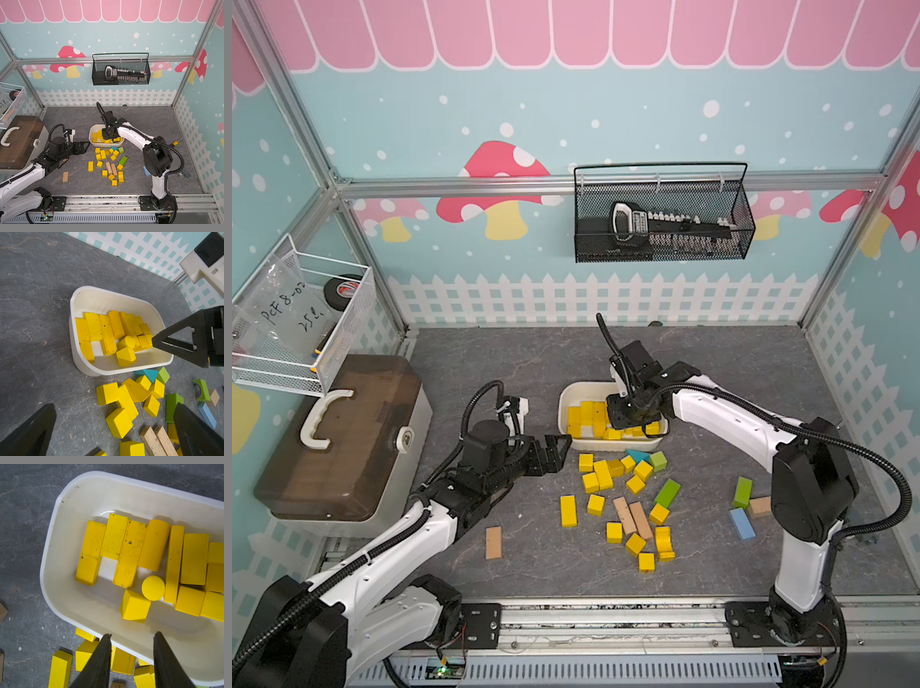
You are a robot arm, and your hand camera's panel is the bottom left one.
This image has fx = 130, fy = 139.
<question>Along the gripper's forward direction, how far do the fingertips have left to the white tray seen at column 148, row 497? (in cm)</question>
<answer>Approximately 9.8 cm.</answer>
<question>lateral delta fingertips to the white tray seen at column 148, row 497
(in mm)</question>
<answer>18 mm to the right, approximately.</answer>
